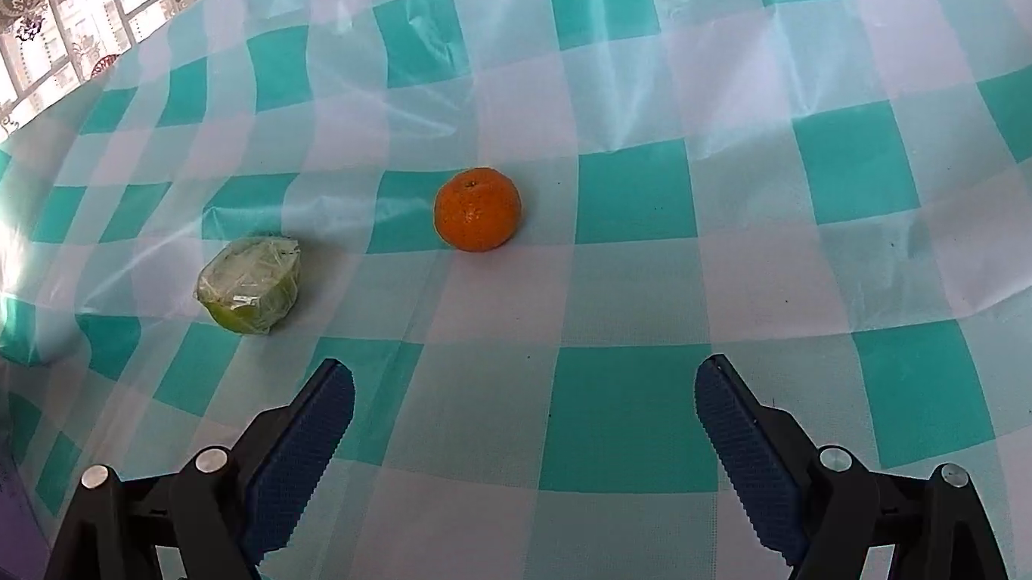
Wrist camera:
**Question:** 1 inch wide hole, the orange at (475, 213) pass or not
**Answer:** no

